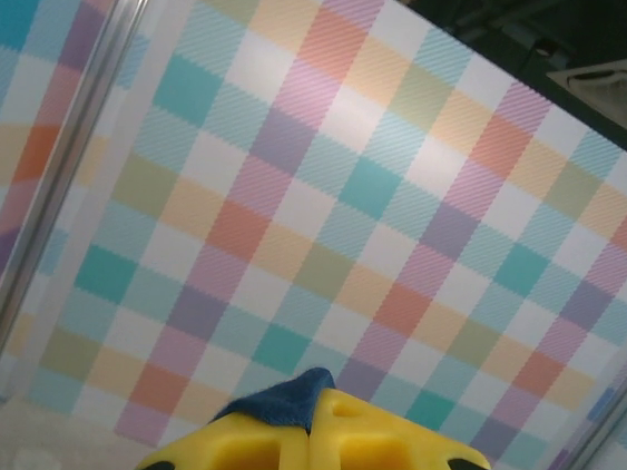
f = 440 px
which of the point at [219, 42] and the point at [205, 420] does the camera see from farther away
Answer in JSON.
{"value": "point at [205, 420]"}

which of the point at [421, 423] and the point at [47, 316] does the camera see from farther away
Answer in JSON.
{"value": "point at [421, 423]"}

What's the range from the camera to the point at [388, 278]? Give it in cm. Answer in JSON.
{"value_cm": 82.7}

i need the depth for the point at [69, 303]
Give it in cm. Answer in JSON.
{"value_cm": 76.3}

